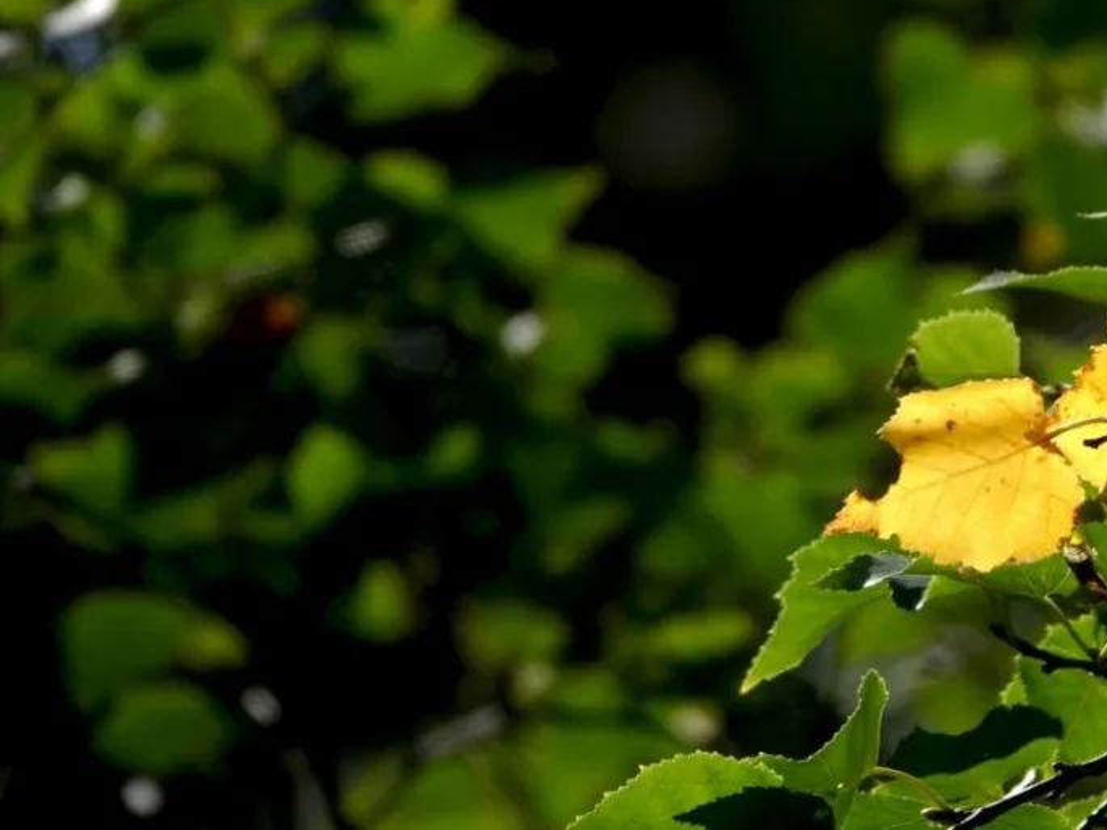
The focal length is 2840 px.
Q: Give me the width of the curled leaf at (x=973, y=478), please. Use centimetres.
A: 5.4 centimetres.
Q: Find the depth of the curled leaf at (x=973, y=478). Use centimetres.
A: 67.0 centimetres.
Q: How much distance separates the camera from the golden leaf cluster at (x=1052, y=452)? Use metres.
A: 0.674 metres.
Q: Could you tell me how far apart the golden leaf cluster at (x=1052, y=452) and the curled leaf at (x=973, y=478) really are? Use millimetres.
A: 21 millimetres.
